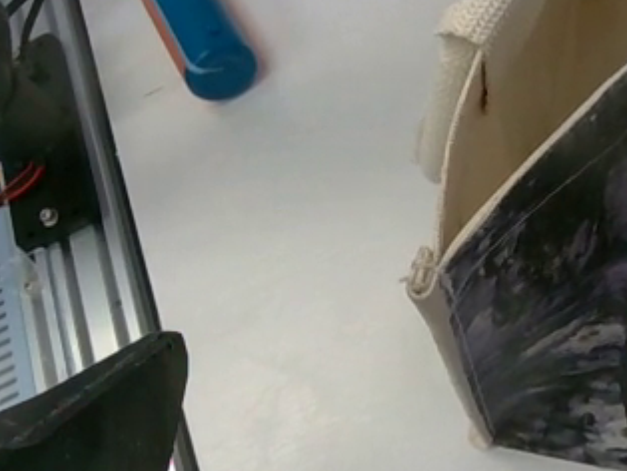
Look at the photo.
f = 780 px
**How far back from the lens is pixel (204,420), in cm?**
About 52.8 cm from the camera.

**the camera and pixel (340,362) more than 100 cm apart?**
Nope

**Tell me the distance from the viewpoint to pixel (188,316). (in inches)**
I'd say 22.2 in.

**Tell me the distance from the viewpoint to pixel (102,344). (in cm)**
Approximately 57.8 cm.

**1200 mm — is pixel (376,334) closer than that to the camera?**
Yep

